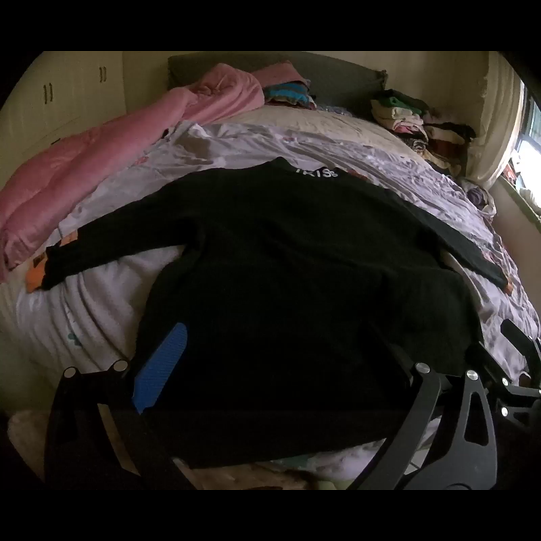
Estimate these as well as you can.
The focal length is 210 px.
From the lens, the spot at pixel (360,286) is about 20.6 cm away.
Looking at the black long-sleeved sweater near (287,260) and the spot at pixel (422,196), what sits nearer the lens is the black long-sleeved sweater near (287,260).
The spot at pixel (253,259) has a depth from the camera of 21.6 cm.
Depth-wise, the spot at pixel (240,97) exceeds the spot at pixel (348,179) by 50.5 cm.
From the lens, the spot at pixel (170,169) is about 35.0 cm away.
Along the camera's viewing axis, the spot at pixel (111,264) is 20.9 cm out.
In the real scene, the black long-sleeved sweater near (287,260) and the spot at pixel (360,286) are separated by 8.3 cm, point to point.
